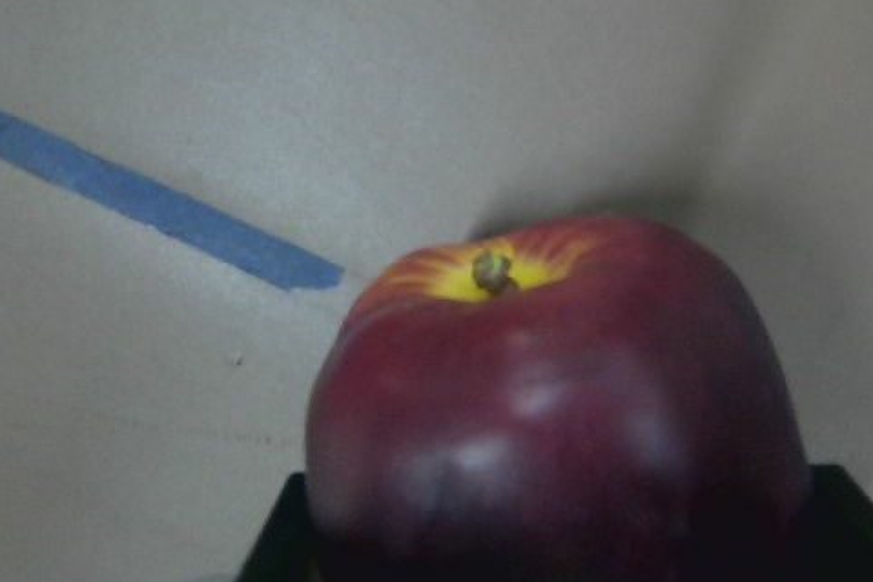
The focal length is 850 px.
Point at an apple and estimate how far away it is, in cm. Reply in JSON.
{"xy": [553, 427], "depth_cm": 10.6}
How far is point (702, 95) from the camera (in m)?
0.156
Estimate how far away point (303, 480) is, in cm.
14.1
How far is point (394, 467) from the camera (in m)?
0.111
